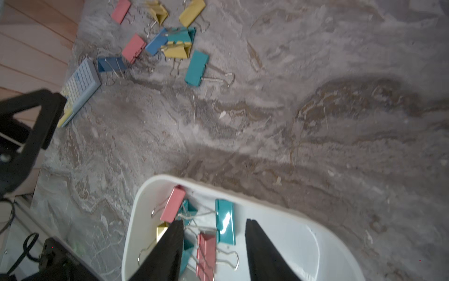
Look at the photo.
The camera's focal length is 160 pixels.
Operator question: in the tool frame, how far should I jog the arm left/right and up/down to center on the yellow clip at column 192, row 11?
left 44mm and up 153mm
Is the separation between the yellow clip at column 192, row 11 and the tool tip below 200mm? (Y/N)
N
